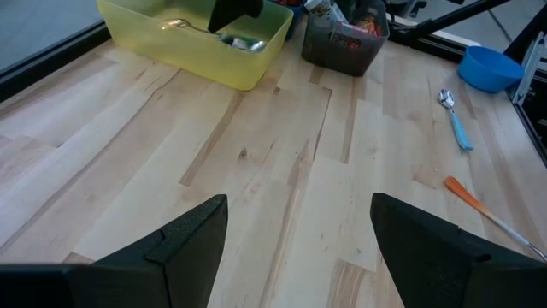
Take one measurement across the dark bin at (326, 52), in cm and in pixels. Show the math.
Actual size ≈ 12.9 cm
Edge pixels: (307, 27), (383, 41)
Size in the image = √((383 − 307)² + (41 − 27)²) = 77 px
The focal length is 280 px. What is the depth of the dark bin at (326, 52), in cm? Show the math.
Distance = focal length × actual size ÷ size in the image = 280 × 12.9 ÷ 77 = 46.9 cm
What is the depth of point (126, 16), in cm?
37.7
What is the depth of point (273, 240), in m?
0.270
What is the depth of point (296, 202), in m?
0.304
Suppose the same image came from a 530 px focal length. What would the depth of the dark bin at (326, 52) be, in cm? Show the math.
Distance = focal length × actual size ÷ size in the image = 530 × 12.9 ÷ 77 = 88.8 cm
